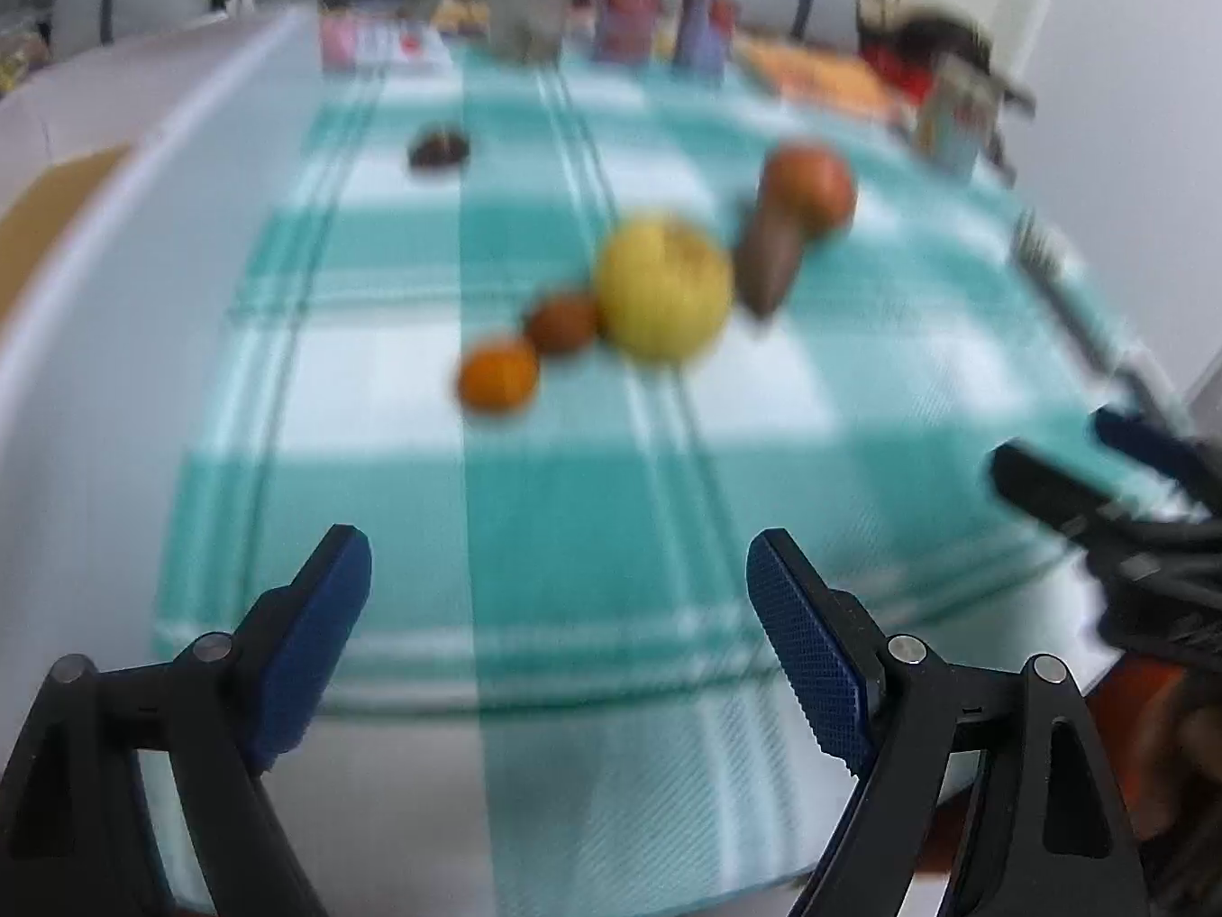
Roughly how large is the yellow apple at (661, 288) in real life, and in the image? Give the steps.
Physical size ≈ 5.8 cm
Opposite edges: (595, 288), (733, 288)
Apparent size = 733 - 595 = 138 px
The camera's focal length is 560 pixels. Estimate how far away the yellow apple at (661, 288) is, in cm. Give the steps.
Depth = focal length · physical size / apparent size = 560 · 5.8 / 138 = 23.5 cm
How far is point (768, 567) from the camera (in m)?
0.101
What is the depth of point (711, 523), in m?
0.197
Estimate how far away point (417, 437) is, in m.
0.208
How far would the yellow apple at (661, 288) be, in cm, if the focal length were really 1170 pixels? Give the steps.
Depth = focal length · physical size / apparent size = 1170 · 5.8 / 138 = 49.2 cm
